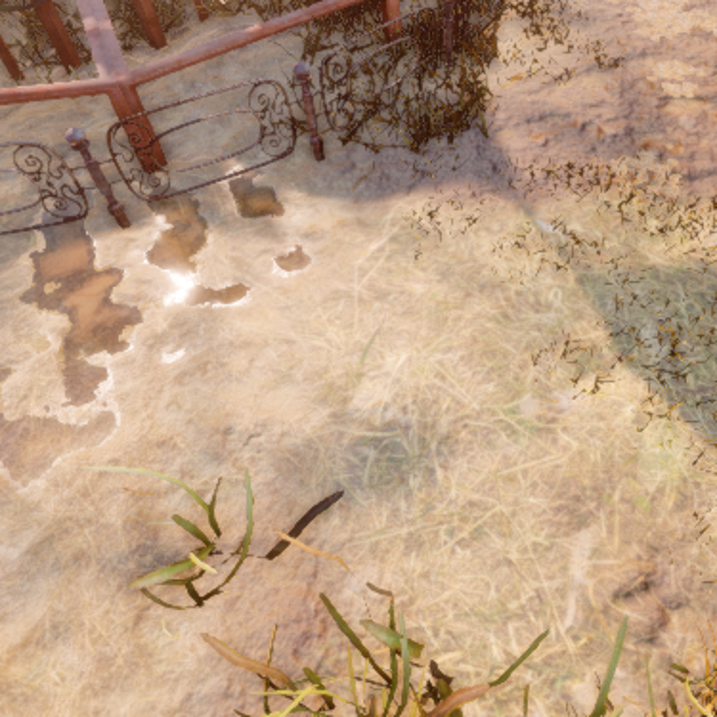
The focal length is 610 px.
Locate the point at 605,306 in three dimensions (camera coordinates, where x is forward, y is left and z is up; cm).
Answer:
(462, -196, 41)

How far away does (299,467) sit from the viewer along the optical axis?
4186 millimetres

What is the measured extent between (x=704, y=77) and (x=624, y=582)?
19.1 ft

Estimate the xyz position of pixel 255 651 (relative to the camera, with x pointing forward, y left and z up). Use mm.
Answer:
(3506, 555, -1649)

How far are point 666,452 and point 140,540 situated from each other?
11.4 feet

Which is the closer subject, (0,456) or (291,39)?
(0,456)

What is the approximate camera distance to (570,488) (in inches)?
150

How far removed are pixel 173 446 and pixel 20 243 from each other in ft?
9.87

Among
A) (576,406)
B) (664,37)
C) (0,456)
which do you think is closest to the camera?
(576,406)

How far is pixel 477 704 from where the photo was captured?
3.14 meters

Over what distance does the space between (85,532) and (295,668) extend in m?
1.70

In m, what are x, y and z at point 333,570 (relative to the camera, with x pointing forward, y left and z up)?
(3.71, 0.13, -1.29)

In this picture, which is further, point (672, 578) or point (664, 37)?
point (664, 37)

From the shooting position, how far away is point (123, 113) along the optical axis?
6.28 meters

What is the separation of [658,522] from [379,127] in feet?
16.3

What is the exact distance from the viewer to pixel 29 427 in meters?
4.92

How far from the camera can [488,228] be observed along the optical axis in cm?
530

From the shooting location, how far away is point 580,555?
3525 millimetres

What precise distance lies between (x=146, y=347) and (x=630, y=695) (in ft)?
14.0

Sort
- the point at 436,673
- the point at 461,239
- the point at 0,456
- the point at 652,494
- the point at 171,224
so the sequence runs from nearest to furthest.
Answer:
the point at 436,673 < the point at 652,494 < the point at 0,456 < the point at 461,239 < the point at 171,224

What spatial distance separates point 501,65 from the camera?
6953mm

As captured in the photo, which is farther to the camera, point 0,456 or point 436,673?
point 0,456

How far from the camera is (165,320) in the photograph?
5385 mm
